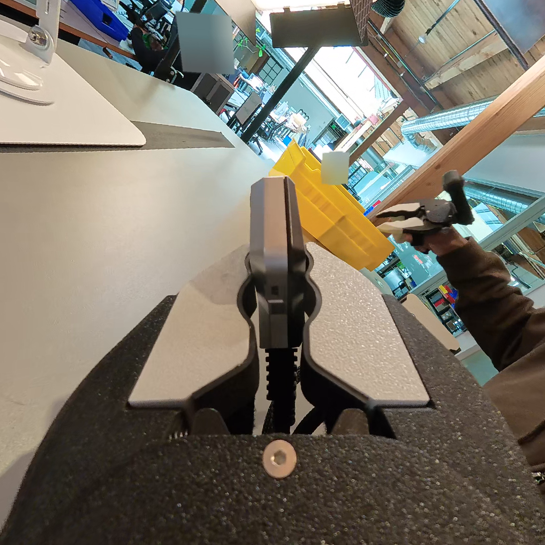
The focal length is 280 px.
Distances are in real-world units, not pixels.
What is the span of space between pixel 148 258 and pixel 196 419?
0.575 ft

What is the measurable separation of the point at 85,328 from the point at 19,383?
1.40 inches

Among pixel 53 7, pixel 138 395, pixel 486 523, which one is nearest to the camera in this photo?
pixel 486 523

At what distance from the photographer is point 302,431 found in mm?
203

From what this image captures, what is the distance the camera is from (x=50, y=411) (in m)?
0.117

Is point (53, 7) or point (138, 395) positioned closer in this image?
point (138, 395)

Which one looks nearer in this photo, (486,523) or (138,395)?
(486,523)

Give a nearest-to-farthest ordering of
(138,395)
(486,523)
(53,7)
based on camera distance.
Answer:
(486,523) < (138,395) < (53,7)

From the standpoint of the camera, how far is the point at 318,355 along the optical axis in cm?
7.3

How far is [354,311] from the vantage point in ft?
0.285

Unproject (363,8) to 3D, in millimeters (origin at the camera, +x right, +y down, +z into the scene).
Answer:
(164, -471, 487)

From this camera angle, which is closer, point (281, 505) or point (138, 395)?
point (281, 505)

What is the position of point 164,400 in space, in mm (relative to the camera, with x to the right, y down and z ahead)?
(-24, 29, 64)

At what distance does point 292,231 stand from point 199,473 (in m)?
0.074

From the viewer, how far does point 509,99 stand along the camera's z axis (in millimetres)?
1485

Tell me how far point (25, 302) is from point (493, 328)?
681 mm

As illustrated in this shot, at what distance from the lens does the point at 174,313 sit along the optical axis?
0.088 meters

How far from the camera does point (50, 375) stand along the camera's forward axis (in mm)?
125

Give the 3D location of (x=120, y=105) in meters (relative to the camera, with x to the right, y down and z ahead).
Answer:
(-0.193, -0.213, 0.360)

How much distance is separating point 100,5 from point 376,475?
9.067ft

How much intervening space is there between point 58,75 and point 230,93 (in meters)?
1.810

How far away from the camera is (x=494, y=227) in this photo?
12.909 feet

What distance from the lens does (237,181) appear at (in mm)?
487
